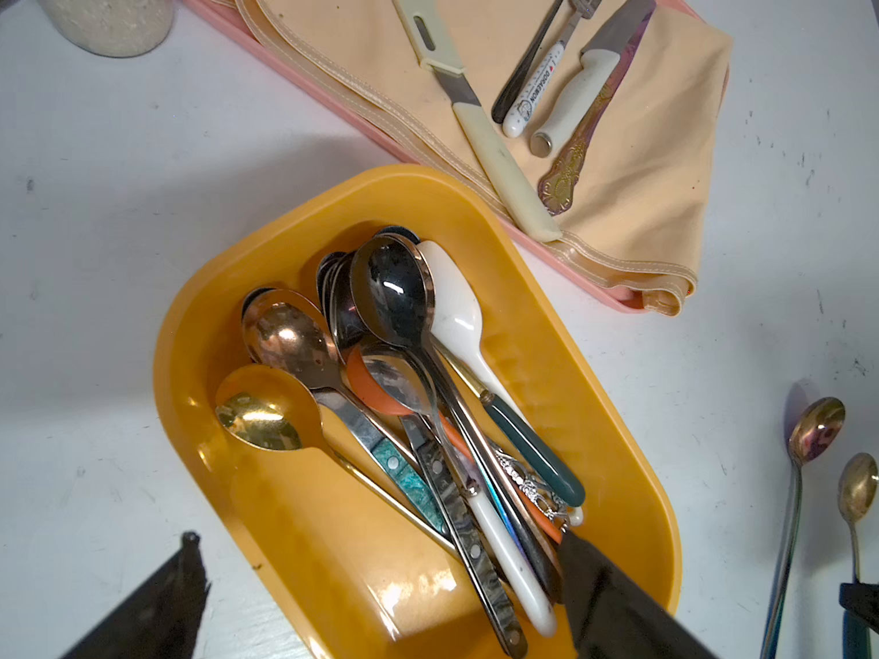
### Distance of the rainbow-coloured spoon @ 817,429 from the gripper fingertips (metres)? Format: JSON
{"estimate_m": 0.409}

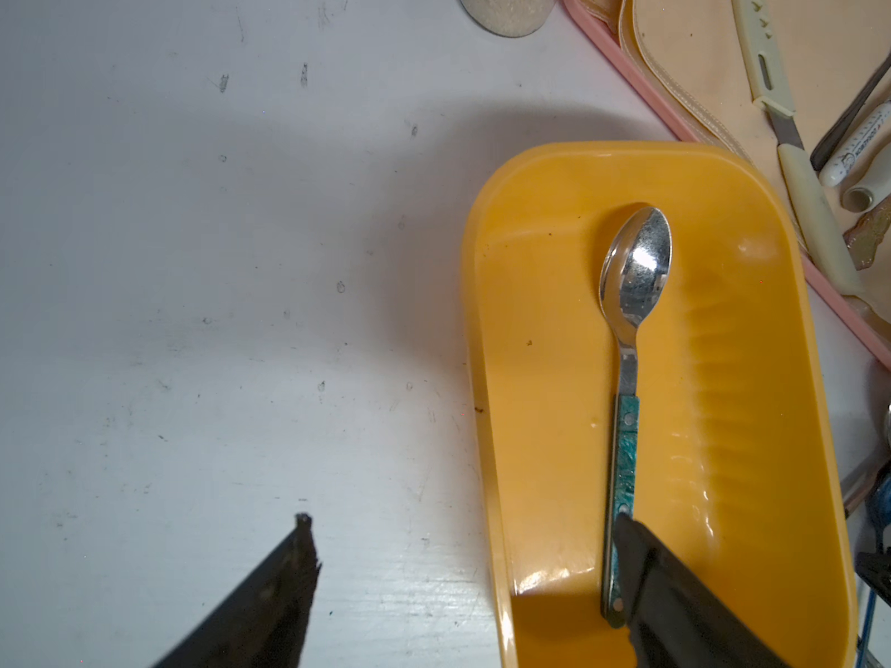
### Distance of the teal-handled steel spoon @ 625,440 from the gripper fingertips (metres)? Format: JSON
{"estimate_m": 0.145}

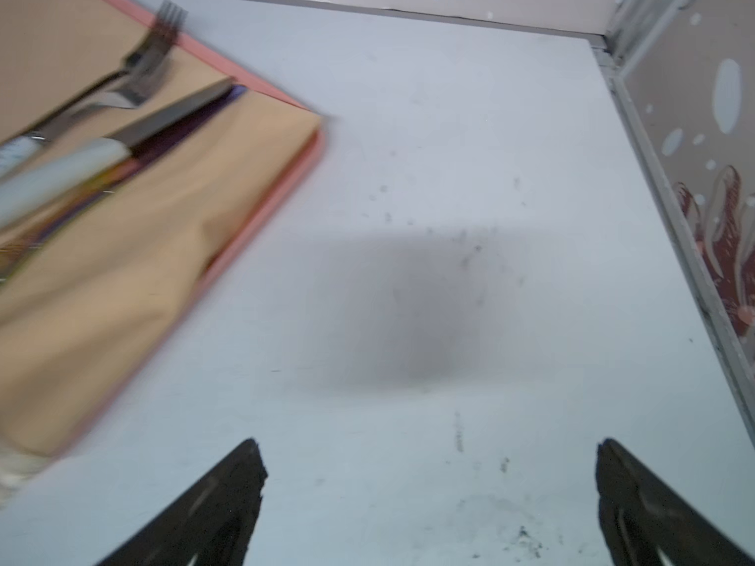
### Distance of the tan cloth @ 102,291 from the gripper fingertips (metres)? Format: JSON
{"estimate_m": 0.199}

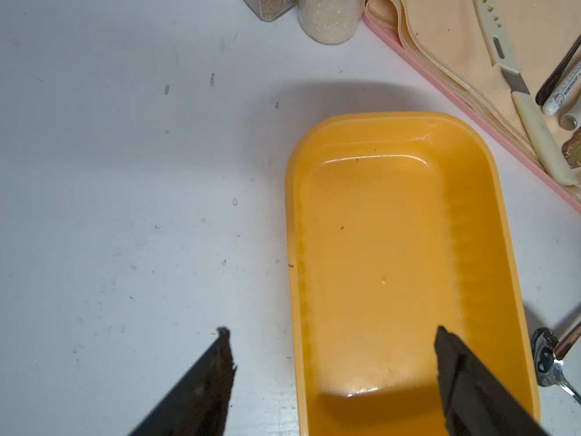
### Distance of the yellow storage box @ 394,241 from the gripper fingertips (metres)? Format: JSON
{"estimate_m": 0.183}

